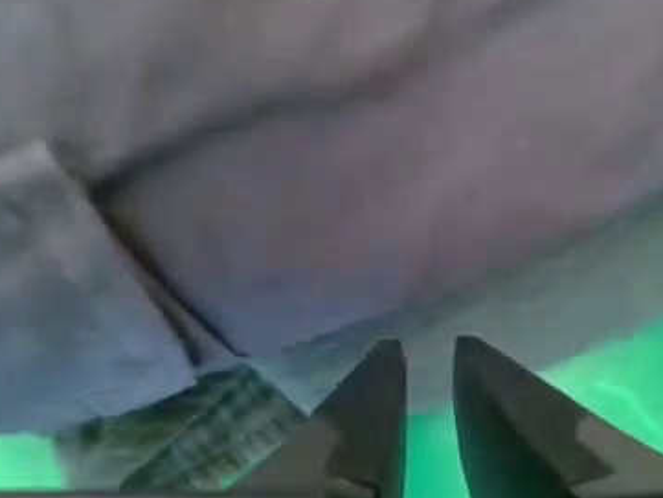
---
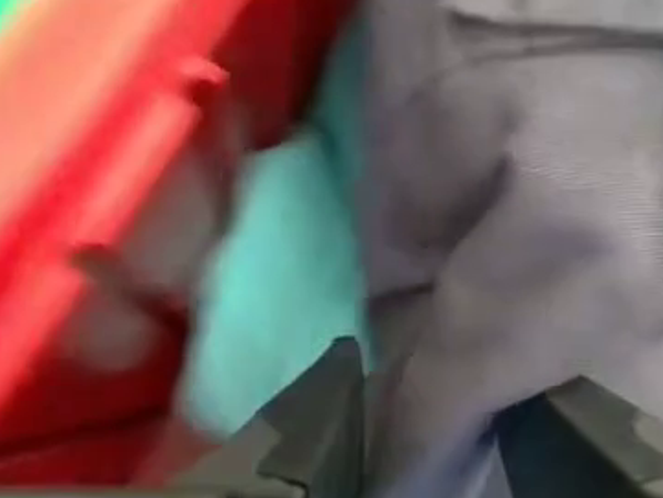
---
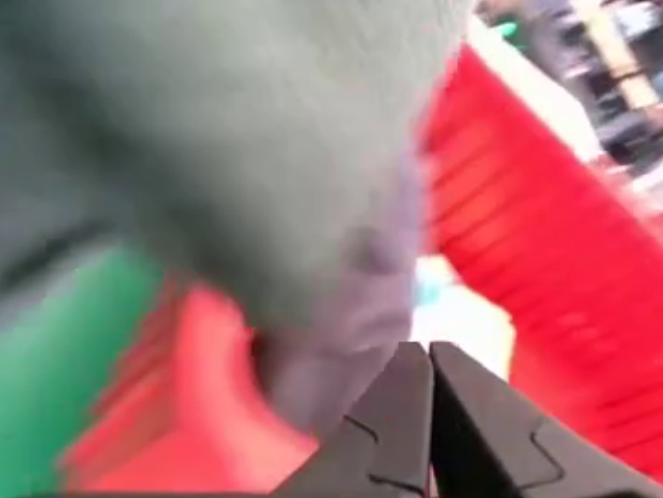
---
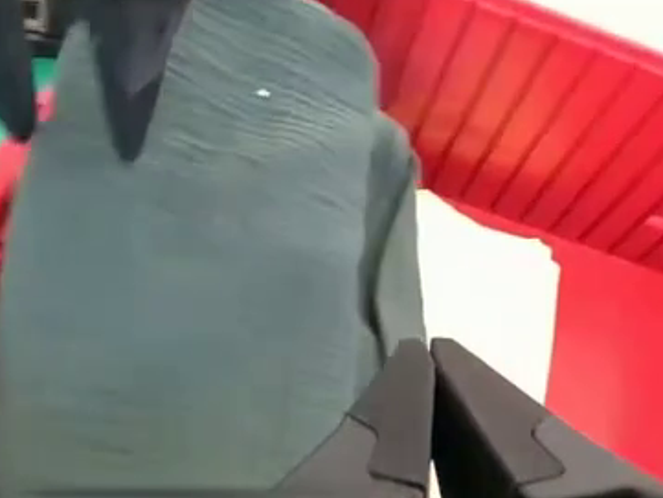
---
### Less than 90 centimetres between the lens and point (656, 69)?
yep

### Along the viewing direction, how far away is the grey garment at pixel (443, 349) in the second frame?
8.8 centimetres

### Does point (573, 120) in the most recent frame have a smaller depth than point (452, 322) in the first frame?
nope

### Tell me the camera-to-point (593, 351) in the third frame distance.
70.0 centimetres

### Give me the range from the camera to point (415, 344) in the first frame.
14.3 centimetres

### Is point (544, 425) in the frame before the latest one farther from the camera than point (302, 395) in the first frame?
nope

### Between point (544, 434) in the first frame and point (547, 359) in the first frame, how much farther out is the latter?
8.1 centimetres

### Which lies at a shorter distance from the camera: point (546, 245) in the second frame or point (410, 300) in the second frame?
point (546, 245) in the second frame

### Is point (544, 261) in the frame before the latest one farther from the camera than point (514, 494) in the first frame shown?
yep

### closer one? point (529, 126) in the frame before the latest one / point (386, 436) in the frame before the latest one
point (386, 436) in the frame before the latest one

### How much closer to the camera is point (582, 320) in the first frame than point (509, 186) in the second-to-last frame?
43.8 centimetres

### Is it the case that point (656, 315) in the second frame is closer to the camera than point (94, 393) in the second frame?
yep

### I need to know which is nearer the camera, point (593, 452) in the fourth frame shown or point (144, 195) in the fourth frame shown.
point (593, 452) in the fourth frame shown

